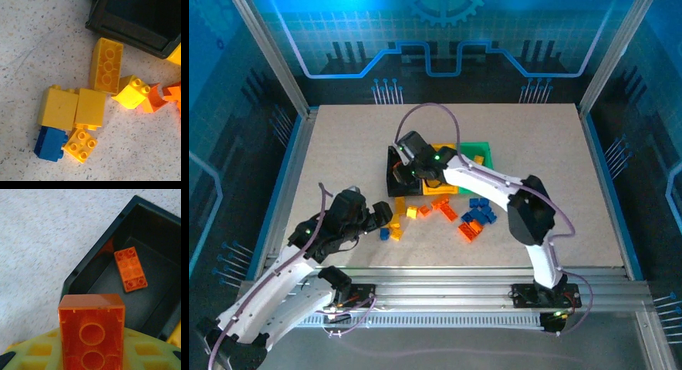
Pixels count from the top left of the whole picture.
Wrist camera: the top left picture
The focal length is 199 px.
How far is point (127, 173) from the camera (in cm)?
26.5
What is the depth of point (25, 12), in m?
0.222
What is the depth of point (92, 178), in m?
0.244
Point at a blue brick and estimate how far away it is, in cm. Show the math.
Pixel: (49, 144)
Edges: (46, 160), (55, 128)
Span in pixels = sqrt((55 - 46)^2 + (160 - 128)^2) = 33 px
True span: about 3.1 cm
Depth = focal length * true span / span in pixels = 199 * 3.1 / 33 = 18.7 cm
